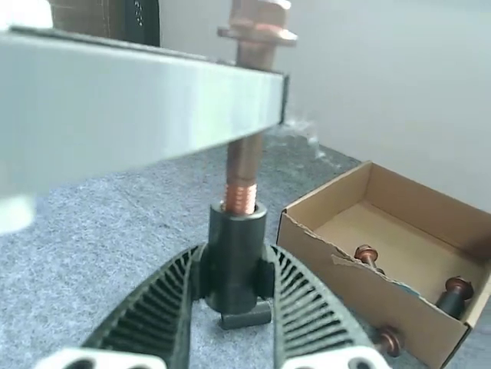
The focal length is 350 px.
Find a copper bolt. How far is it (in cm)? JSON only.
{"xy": [389, 341], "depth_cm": 23.8}
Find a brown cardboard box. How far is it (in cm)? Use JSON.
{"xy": [430, 238], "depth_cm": 35.7}
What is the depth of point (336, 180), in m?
0.339
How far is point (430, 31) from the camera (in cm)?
39.6
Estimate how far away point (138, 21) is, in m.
0.718
